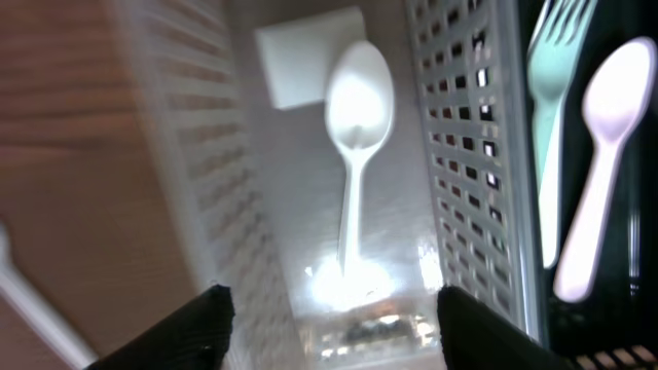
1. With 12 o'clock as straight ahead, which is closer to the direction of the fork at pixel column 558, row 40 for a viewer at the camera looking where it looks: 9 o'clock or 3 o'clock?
3 o'clock
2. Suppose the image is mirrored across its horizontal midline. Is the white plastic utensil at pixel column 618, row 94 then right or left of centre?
right
